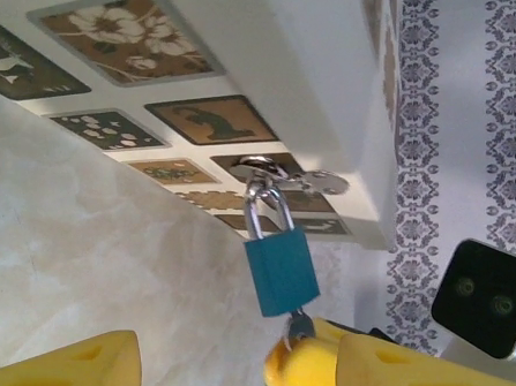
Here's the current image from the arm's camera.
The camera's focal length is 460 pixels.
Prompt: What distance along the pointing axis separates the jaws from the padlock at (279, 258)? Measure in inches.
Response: about 2.0 in

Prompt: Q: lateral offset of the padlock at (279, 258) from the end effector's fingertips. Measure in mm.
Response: 13 mm to the right

